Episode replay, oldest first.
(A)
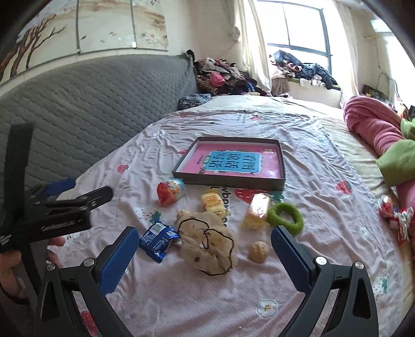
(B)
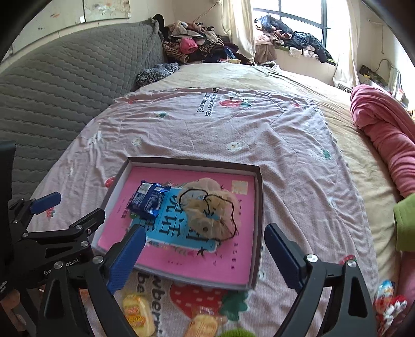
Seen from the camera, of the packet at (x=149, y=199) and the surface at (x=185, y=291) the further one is the packet at (x=149, y=199).
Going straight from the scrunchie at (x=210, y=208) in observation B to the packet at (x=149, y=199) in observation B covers 5 in.
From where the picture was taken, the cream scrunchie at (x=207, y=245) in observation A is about 10 in away.
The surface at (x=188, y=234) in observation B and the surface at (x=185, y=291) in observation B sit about 4 in from each other.
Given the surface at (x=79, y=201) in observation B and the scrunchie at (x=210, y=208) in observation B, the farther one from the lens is the surface at (x=79, y=201) in observation B.
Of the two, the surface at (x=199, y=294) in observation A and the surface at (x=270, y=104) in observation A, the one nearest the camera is the surface at (x=199, y=294) in observation A.
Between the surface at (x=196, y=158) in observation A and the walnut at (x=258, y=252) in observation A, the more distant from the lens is the surface at (x=196, y=158) in observation A.
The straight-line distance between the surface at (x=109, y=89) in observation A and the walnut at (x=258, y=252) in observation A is 39 in.
